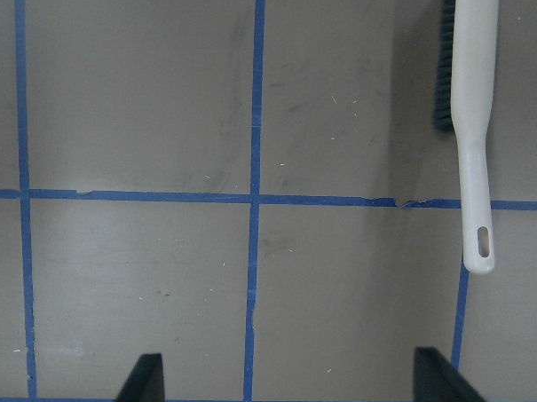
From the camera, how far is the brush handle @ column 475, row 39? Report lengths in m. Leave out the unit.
0.375
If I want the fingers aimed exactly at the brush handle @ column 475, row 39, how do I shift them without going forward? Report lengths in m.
right: 0.188, then up: 0.192
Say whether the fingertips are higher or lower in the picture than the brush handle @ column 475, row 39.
lower
